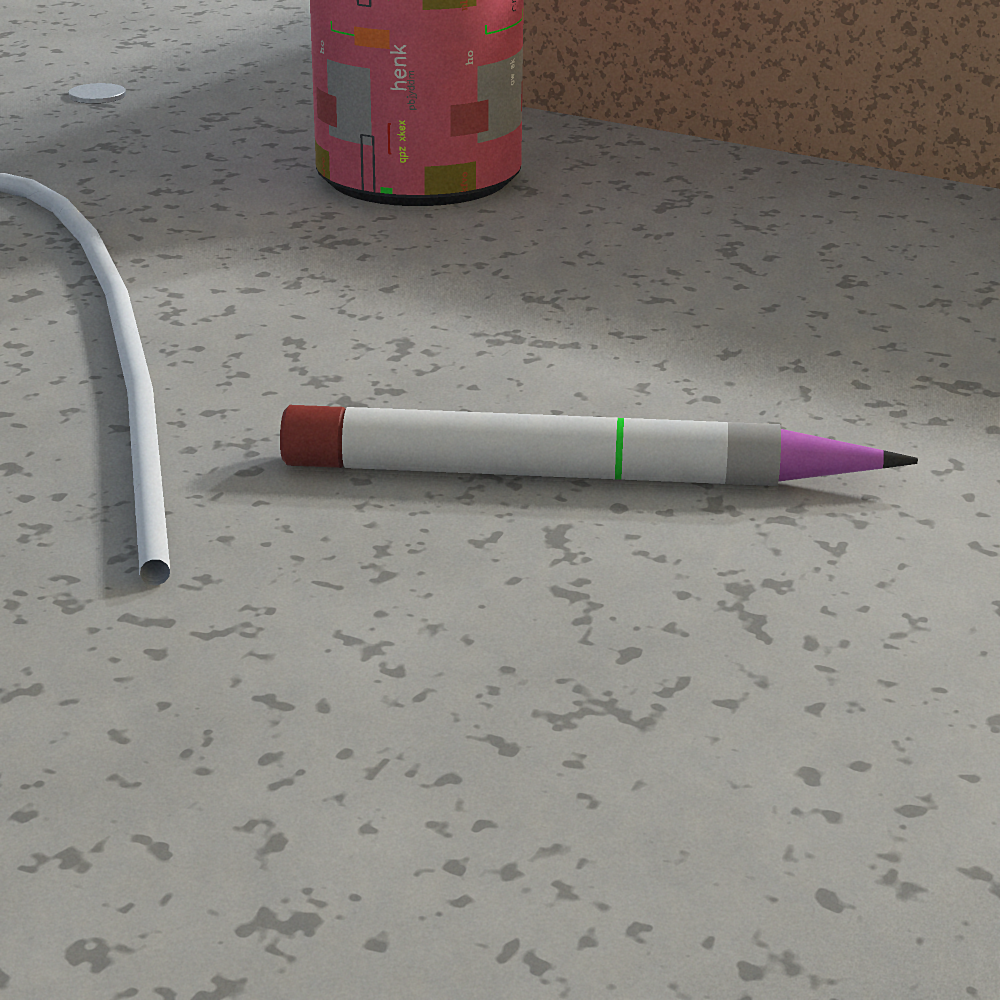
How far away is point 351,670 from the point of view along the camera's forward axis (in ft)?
1.21

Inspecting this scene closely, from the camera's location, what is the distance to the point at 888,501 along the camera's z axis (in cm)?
43.2

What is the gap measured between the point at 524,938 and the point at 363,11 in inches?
13.95

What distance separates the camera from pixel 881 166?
64.7cm

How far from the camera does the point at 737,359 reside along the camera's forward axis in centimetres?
50.2

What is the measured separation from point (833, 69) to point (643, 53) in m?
0.07

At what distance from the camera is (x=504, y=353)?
50.5 centimetres

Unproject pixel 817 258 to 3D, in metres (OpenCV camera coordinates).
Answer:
(0.092, -0.070, 0.570)

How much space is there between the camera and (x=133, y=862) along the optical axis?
31.6 centimetres

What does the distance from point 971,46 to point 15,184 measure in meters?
0.30

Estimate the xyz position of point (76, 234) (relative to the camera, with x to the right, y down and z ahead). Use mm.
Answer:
(-124, -78, 573)

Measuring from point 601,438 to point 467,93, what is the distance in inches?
7.74

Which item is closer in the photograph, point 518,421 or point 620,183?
point 518,421

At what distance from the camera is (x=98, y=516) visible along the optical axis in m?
0.42

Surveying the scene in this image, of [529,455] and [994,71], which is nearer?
[529,455]

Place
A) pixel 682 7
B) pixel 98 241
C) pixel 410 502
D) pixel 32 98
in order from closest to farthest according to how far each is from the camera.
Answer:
1. pixel 410 502
2. pixel 98 241
3. pixel 682 7
4. pixel 32 98

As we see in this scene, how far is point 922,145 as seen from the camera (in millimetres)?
636
